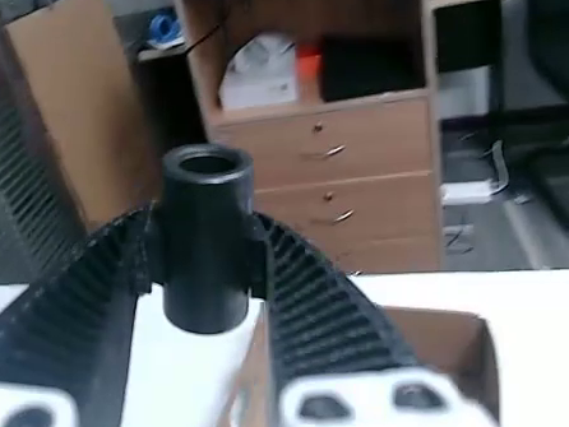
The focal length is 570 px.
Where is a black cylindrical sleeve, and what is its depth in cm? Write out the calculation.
Position in the image: (207, 217)
Endpoints: (205, 144), (205, 333)
Apparent size = 333 - 144 = 189 px
Actual size: about 4.6 cm
Distance from the camera = focal length * actual size / apparent size = 570 * 4.6 / 189 = 13.9 cm
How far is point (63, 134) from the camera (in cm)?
138.1
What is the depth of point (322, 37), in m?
1.810
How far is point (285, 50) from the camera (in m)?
1.622
